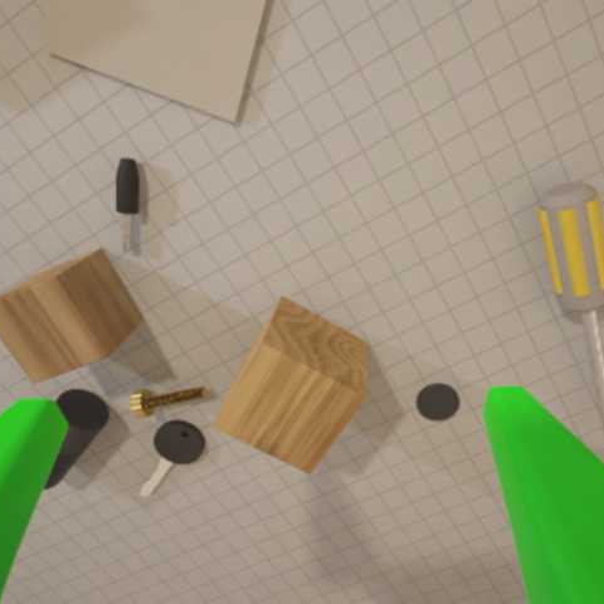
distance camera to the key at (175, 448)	279mm
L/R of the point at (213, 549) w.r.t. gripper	left
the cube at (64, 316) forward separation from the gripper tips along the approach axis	81mm
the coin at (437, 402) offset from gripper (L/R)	right 63mm
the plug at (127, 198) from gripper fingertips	141mm
